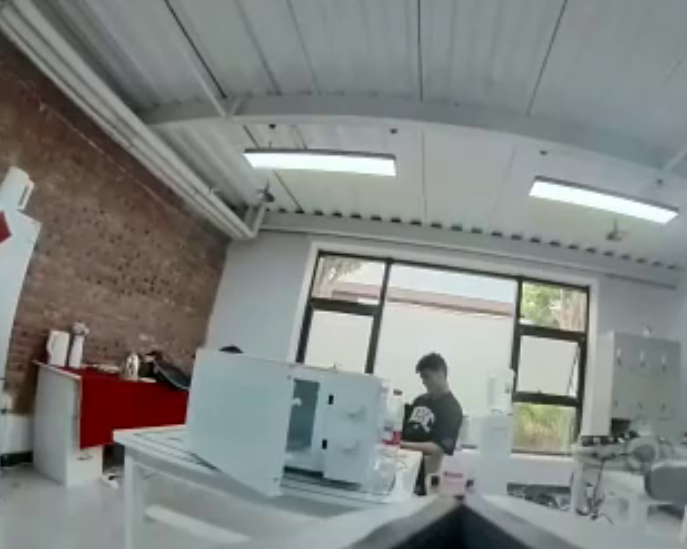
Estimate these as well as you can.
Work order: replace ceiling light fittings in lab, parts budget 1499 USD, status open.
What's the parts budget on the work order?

The parts budget is 1499 USD.

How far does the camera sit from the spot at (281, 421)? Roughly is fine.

56 cm

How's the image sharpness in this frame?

It's soft and a bit blurry, with little fine detail.

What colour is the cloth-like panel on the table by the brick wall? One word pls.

Red

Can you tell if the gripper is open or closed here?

No, the dark shape at the bottom edge doesn't show clearly whether the gripper is open or closed.

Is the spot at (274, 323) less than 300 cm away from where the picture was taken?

no

